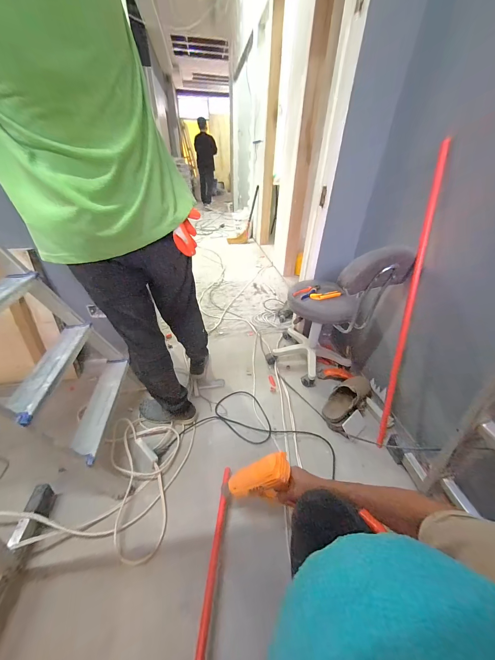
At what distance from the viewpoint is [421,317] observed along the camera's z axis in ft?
2.662

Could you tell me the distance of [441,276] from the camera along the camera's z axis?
702mm

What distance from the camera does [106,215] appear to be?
1.596 feet

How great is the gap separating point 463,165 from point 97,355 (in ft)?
5.362

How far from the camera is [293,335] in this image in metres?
1.431

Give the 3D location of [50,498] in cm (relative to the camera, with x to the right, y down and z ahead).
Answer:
(-61.5, 52.7, 72.2)

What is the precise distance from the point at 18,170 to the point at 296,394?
113.7cm

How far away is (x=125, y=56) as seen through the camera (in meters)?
0.432

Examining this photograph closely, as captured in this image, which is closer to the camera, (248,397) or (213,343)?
(248,397)

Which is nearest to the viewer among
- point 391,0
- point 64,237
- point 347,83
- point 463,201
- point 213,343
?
point 64,237

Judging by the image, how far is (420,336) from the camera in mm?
835

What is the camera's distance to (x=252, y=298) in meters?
2.077

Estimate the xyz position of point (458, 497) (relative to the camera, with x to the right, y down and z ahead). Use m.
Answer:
(0.563, 0.446, 0.618)

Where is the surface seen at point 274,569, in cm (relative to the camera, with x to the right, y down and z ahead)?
(7.2, 63.8, 61.5)

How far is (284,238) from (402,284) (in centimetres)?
194.6

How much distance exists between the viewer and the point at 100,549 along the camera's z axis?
638mm

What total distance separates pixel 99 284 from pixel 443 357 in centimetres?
106.5

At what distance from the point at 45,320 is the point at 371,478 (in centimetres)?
149.5

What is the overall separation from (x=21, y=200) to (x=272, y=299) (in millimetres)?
1736

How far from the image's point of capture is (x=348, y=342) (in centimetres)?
125.7

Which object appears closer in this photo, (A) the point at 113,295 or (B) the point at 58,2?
(B) the point at 58,2

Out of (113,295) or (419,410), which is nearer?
(113,295)

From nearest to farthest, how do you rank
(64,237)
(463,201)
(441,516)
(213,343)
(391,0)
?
(441,516) < (64,237) < (463,201) < (391,0) < (213,343)
